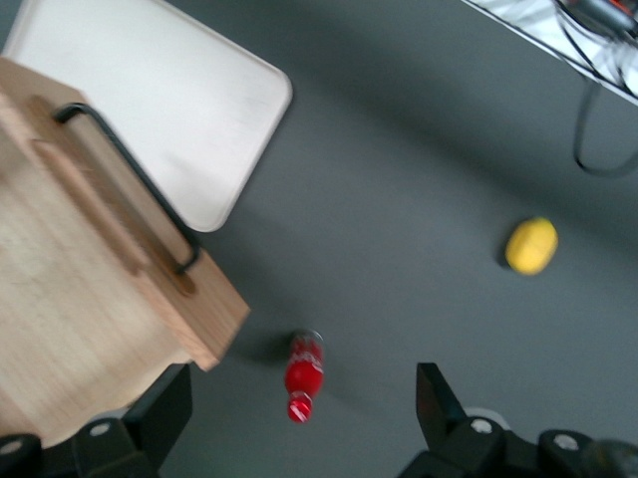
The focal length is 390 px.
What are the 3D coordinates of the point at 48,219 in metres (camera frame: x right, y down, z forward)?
(-0.238, -0.017, 0.329)

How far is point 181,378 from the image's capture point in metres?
0.135

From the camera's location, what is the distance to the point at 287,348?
0.628 m

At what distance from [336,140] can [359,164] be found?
0.049 metres

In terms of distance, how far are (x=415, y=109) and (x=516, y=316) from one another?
0.370 meters

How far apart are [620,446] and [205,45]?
60.9 cm

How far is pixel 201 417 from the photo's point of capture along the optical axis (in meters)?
0.647

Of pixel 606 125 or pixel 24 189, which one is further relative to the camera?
pixel 606 125

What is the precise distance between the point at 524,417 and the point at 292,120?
0.627m

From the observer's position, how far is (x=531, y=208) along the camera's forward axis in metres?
0.593

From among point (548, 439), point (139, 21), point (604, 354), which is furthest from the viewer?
point (604, 354)

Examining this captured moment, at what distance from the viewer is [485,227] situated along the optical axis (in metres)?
0.597

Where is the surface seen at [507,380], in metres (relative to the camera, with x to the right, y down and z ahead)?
(0.310, 0.239, 0.642)

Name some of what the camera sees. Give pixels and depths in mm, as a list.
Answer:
- bottle (304,374): 499 mm

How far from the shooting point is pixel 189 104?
55.9 cm

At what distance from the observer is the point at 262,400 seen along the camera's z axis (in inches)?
25.32

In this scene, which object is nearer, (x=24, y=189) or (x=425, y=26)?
(x=24, y=189)

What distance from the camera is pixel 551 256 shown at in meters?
0.606
